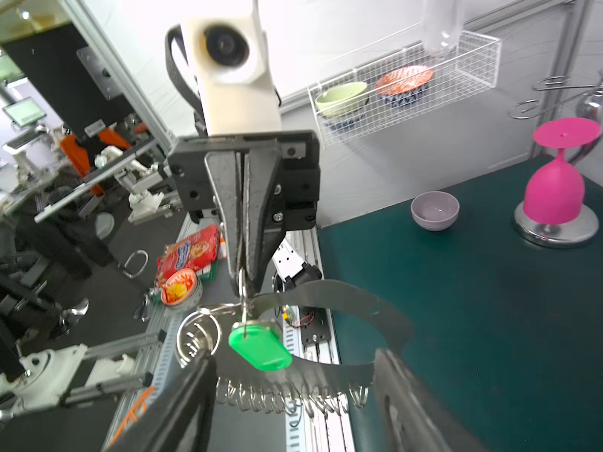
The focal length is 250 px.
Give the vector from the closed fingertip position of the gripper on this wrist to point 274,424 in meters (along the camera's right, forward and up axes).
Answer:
(-0.052, 0.431, -0.331)

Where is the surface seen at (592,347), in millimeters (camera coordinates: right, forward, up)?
(515, 474, -202)

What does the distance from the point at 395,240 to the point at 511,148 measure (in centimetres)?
47.9

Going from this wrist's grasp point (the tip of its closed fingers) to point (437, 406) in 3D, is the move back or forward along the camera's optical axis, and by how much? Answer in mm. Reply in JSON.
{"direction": "back", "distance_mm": 28}

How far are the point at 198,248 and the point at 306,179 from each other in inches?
33.94

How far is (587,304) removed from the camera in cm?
51.9

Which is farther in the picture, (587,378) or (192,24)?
(587,378)

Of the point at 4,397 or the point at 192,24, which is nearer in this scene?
the point at 192,24

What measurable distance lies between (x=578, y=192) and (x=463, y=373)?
38.4cm

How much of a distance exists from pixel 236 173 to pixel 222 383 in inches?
4.26

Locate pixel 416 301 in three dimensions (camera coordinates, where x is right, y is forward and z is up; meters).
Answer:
(0.272, 0.620, -0.167)

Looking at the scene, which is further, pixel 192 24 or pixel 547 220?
pixel 547 220

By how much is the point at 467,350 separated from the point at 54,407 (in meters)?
1.081

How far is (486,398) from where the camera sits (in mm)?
467

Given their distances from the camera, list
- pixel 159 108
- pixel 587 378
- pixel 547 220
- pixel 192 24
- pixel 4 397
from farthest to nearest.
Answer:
1. pixel 4 397
2. pixel 159 108
3. pixel 547 220
4. pixel 587 378
5. pixel 192 24

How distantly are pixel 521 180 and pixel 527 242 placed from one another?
0.773 ft

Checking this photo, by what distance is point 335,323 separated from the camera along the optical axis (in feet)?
2.105

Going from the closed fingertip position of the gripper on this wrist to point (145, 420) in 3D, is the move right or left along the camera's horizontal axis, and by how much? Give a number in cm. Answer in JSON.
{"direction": "left", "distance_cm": 3.9}

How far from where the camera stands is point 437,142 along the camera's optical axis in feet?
2.593

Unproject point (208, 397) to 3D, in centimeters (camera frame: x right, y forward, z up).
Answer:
(-3.3, 9.1, -5.7)

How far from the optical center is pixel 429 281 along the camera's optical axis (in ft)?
2.115

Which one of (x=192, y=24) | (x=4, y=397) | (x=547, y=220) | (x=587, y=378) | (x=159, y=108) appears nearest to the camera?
(x=192, y=24)

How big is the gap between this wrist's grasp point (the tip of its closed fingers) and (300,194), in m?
0.113

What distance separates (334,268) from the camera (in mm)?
754

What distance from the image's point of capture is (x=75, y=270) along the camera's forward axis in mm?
1636

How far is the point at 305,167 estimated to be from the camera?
0.177m

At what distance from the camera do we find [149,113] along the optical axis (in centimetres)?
63.5
